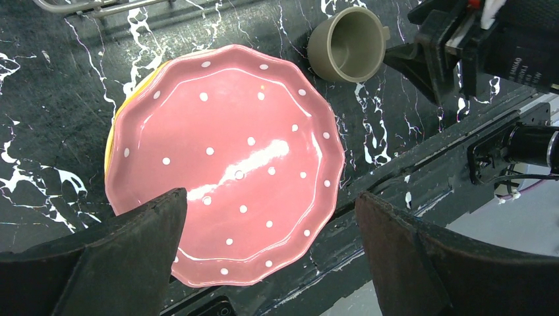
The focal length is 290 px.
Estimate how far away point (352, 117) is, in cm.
33.9
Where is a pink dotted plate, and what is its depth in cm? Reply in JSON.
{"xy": [226, 134], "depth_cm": 23.5}
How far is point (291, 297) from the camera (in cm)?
35.6
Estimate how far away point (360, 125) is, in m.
0.347
